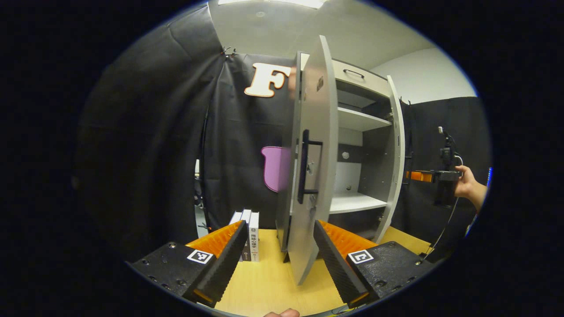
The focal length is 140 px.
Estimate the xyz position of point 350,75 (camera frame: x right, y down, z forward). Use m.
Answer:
(0.315, -0.436, 0.464)

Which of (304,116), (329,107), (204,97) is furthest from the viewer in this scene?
(204,97)

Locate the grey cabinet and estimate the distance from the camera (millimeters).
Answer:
(352, 131), 756 millimeters

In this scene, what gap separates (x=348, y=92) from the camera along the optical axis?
56.7 cm

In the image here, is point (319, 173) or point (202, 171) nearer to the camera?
point (319, 173)

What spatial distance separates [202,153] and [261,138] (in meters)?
0.338

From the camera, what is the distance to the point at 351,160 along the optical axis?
0.757m

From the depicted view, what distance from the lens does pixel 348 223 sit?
67.2 cm

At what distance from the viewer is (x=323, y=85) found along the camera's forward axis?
0.230m

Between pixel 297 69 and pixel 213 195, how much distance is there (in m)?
0.789

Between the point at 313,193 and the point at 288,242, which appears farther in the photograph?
the point at 288,242

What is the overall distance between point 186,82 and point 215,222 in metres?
0.854

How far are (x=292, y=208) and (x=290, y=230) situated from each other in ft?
0.337

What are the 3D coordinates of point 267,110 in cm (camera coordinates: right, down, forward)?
(-7.4, -32.3, 74.5)

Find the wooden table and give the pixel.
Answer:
(264, 281)

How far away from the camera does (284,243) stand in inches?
18.41

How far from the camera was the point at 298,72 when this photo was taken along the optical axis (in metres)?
0.437

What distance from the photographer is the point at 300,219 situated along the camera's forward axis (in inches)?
13.29

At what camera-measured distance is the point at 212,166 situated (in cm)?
68.5
